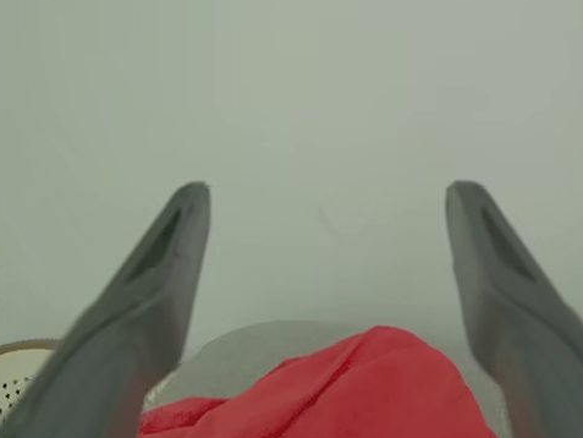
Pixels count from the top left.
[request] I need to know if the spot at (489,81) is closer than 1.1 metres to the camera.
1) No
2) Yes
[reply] 2
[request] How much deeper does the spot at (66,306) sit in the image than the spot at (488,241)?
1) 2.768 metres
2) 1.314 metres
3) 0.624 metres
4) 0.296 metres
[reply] 3
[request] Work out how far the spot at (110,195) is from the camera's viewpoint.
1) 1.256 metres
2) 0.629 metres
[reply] 2
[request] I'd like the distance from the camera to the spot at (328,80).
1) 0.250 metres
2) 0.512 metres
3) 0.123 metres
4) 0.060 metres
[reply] 2
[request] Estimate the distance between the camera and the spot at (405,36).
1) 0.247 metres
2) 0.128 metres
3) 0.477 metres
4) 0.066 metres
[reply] 3
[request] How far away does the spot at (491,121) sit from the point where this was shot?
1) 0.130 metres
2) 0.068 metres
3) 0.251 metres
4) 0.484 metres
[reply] 4
